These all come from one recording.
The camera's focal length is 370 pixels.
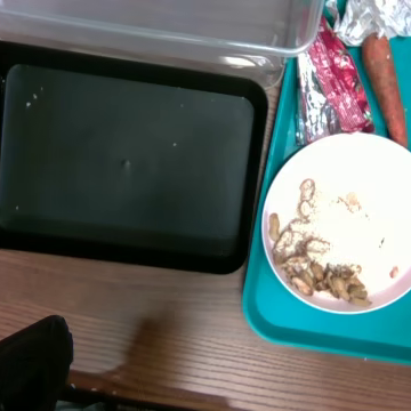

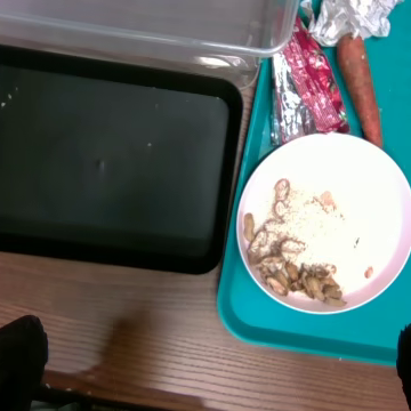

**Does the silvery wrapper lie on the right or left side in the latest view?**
right

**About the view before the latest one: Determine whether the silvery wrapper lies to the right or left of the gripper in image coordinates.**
right

